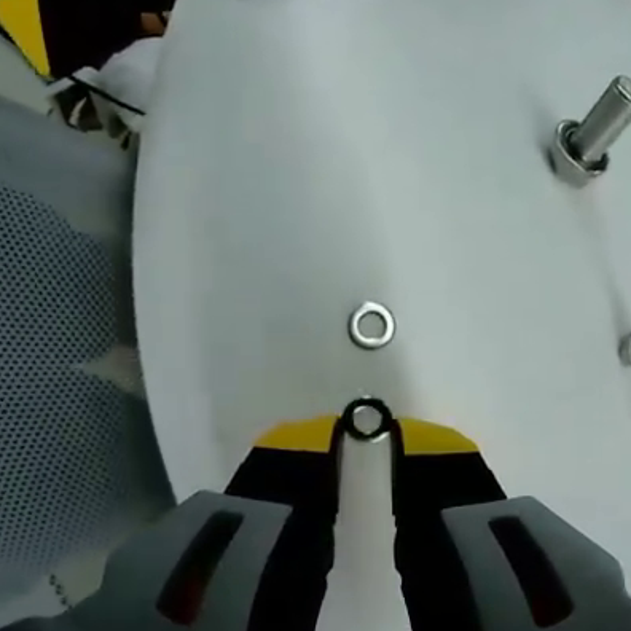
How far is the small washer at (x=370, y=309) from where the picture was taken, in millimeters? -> Around 140 mm.
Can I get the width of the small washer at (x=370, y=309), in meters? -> Something like 0.018 m.
